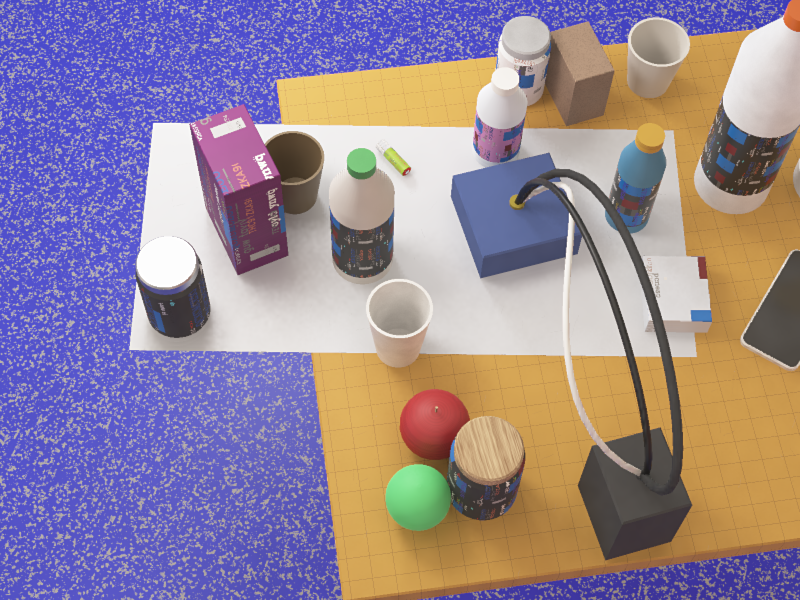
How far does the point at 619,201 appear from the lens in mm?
1580

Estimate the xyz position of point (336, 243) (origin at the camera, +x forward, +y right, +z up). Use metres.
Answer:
(1.537, -0.069, 0.061)

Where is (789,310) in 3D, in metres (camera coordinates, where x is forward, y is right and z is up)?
(1.574, 0.433, -0.012)

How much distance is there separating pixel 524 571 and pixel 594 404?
0.203m

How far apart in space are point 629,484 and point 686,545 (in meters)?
0.138

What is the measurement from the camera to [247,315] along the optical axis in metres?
1.568

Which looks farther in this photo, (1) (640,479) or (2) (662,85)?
(2) (662,85)

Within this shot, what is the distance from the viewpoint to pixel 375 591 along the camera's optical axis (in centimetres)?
142.4

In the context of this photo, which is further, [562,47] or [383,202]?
[562,47]

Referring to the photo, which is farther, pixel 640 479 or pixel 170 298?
pixel 170 298

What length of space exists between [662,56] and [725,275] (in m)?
0.296

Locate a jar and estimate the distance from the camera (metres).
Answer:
(526,53), 1.615 metres

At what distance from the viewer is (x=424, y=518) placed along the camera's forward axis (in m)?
1.409

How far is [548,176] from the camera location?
59.49 inches

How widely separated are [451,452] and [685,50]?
0.591m

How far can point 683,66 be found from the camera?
174.1 cm

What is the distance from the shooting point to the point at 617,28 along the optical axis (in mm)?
2663

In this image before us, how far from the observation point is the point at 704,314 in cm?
154.7
